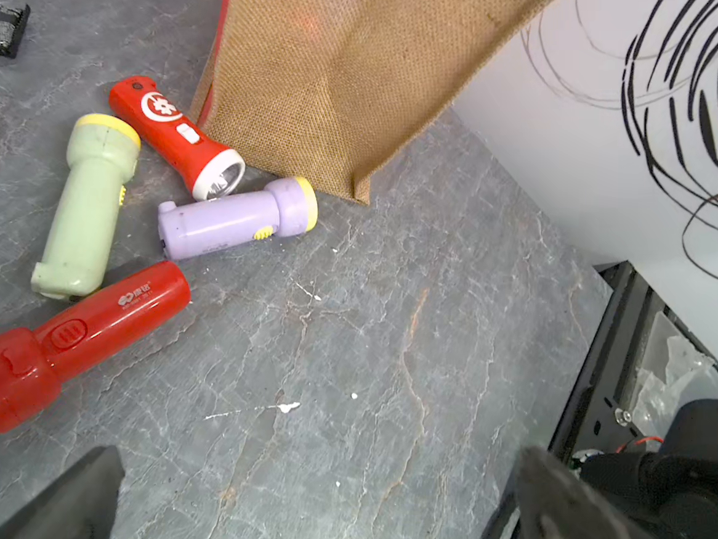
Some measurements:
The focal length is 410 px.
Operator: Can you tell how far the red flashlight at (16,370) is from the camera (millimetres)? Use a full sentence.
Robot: The distance from the camera to the red flashlight at (16,370) is 212 millimetres.
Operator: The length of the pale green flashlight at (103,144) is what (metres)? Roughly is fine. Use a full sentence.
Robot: The overall length of the pale green flashlight at (103,144) works out to 0.12 metres.
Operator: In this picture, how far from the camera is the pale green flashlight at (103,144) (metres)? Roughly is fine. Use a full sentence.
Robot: In camera coordinates, the pale green flashlight at (103,144) has a depth of 0.29 metres.
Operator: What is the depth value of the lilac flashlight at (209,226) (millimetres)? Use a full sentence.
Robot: Measured from the camera, the lilac flashlight at (209,226) is 302 millimetres away.
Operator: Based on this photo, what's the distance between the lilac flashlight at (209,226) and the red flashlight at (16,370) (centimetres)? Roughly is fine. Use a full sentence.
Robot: Taking depth into account, the lilac flashlight at (209,226) and the red flashlight at (16,370) are 14 centimetres apart.
